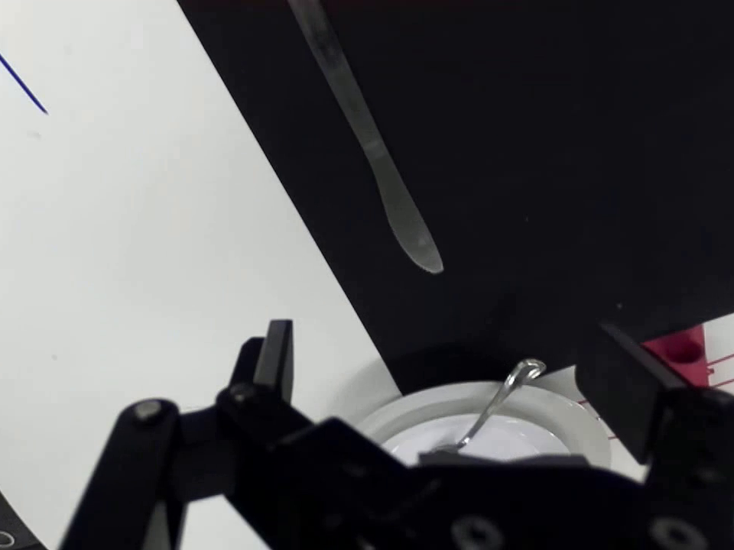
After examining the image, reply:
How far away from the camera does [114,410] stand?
43.9 cm

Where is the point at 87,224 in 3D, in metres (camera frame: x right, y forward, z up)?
(-0.183, 0.356, 0.033)

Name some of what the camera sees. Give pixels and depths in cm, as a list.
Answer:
- silver knife (378, 145): 33.1 cm
- fork (498, 396): 40.9 cm

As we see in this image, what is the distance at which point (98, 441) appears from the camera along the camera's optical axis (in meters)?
0.458

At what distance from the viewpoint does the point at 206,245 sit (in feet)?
1.201

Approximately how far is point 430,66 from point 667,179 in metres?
0.164

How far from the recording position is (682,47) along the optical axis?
30.9 centimetres

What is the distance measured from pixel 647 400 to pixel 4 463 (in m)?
0.525

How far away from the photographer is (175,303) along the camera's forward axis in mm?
388

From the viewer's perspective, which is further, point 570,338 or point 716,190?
point 570,338

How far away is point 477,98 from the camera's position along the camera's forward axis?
32.0cm

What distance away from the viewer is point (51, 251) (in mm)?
365

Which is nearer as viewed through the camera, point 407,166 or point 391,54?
point 391,54

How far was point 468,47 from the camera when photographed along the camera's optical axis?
0.999ft

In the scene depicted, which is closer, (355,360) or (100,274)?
(100,274)

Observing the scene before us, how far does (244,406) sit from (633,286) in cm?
35.1

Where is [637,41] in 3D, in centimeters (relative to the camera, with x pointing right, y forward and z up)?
(14.4, 30.7, 12.5)

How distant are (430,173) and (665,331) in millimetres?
219
